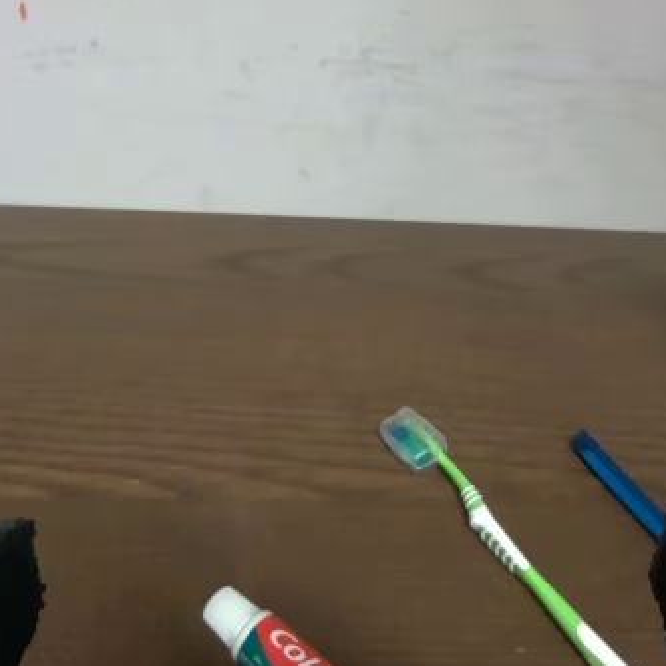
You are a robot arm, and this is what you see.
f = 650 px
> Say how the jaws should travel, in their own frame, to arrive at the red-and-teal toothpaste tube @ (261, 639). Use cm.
left 2.6 cm; down 13.5 cm; forward 8.8 cm
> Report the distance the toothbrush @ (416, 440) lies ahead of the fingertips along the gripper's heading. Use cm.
approximately 21.3 cm
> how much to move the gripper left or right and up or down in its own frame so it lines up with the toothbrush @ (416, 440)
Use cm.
right 4.4 cm; down 13.9 cm
